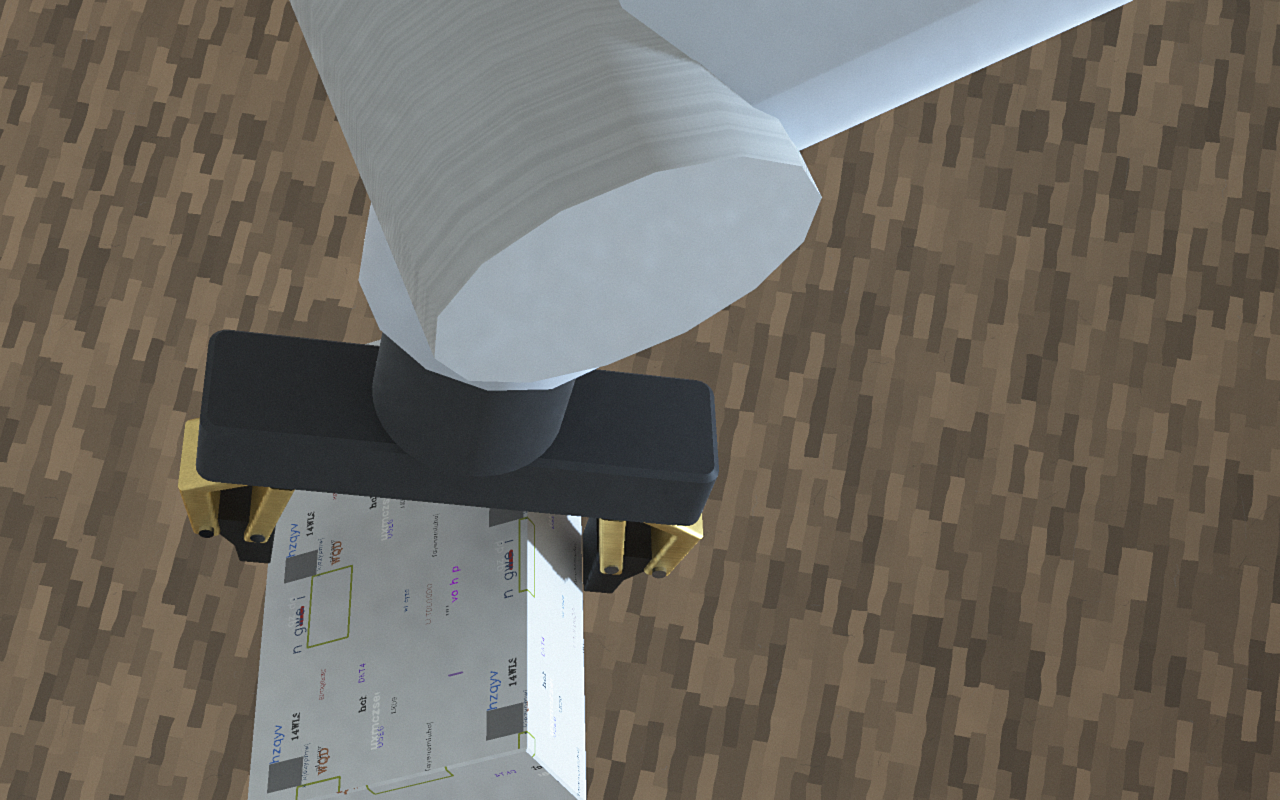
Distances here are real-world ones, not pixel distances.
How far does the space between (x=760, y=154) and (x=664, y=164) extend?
0.03m

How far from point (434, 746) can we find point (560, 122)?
0.23 meters

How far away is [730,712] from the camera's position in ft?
6.34

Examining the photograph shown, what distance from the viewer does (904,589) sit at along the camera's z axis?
1.95 m

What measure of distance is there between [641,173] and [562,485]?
6.98 inches

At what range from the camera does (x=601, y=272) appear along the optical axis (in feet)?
1.57

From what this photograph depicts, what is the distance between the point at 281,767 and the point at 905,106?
158.2 cm

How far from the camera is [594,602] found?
197.7 cm

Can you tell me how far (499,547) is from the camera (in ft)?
2.09

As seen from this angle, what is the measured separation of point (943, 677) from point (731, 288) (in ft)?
4.78

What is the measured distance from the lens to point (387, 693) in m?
0.62

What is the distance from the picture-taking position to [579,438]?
60.2 cm

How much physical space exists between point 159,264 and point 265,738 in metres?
1.56

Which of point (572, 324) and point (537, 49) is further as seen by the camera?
point (572, 324)

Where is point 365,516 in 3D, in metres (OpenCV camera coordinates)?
(-0.087, 0.037, 0.668)

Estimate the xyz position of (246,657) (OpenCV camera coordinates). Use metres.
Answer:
(-0.370, 0.242, 1.992)

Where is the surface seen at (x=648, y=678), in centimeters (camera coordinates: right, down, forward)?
(0.8, 25.6, 194.9)

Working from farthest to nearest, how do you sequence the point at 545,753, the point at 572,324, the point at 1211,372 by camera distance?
1. the point at 1211,372
2. the point at 545,753
3. the point at 572,324

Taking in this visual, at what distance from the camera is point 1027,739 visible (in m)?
1.90

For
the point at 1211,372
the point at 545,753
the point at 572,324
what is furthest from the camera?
the point at 1211,372

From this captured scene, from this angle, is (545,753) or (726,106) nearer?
(726,106)

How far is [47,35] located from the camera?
7.321 ft

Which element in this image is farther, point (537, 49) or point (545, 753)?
point (545, 753)
